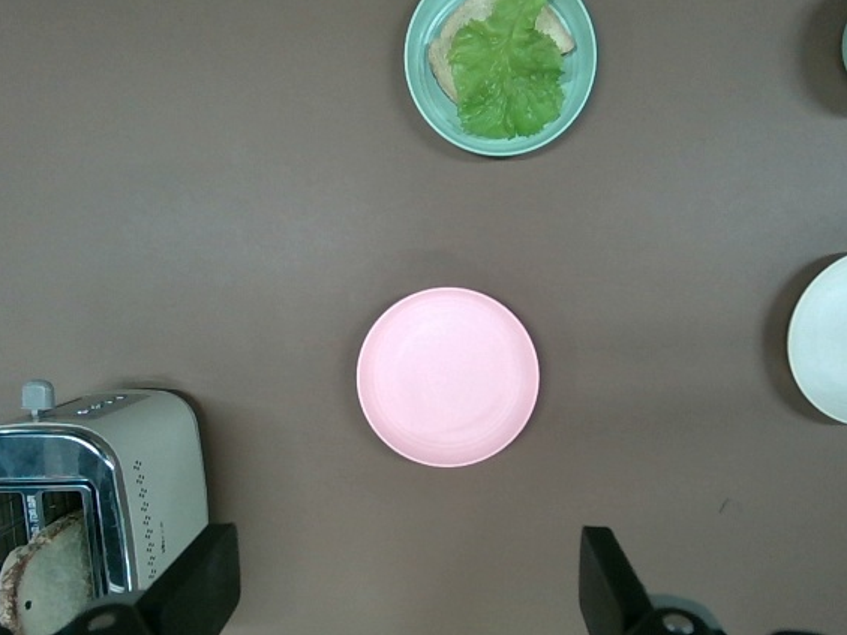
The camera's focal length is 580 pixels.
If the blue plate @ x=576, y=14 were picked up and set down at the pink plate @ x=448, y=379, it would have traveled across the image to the left.
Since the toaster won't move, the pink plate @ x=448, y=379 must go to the left in the image to meet it.
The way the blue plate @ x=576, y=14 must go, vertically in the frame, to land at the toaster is down.
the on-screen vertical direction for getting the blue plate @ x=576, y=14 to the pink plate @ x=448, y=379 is down
